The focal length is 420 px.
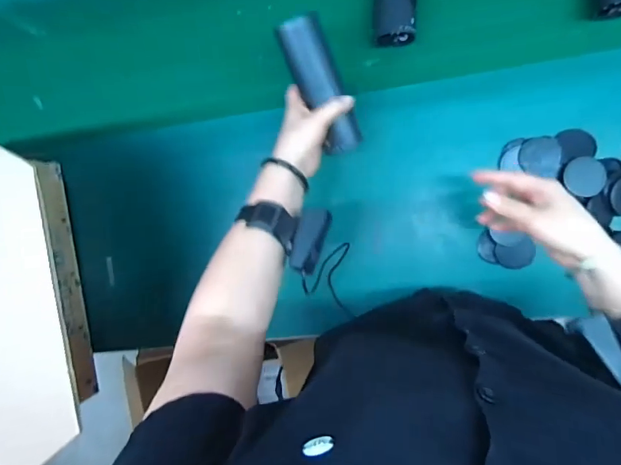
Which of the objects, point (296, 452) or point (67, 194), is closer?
point (296, 452)

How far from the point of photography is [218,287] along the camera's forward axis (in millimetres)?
409

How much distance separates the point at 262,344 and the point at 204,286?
8.0cm

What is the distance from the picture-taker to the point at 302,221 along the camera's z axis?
449 mm

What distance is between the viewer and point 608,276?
15.26 inches

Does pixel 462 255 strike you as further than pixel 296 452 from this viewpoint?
Yes

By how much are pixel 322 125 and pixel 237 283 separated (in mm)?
213

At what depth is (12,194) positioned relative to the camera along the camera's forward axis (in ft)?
1.729

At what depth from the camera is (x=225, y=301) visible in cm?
40.3

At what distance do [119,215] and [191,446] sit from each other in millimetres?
508

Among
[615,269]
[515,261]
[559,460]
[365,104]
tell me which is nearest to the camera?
[559,460]

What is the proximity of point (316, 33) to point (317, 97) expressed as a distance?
0.237 feet

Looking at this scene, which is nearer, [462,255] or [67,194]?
[462,255]

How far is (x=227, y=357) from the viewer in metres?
0.364

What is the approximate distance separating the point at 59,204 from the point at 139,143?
0.159 meters

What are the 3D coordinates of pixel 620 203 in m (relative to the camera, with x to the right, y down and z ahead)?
(0.405, -0.038, 0.553)

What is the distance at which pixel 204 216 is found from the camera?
801mm

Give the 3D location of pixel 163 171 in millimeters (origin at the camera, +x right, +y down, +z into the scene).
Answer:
(-257, -106, 740)

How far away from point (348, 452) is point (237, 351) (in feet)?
0.577

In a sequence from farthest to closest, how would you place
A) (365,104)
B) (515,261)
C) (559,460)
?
(365,104)
(515,261)
(559,460)

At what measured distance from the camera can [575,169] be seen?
0.552 metres

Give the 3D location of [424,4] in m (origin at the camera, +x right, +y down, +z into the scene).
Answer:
(0.165, -0.332, 0.622)

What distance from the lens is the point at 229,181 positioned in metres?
0.822
